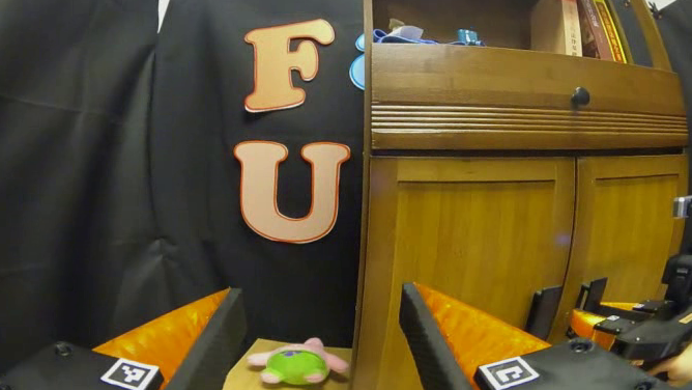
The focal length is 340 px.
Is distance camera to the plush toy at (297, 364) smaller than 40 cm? Nope.
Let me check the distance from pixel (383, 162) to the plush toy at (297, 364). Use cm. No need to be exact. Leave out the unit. 59
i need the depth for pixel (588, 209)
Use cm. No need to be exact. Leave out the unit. 36
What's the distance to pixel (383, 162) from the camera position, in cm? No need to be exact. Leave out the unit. 36
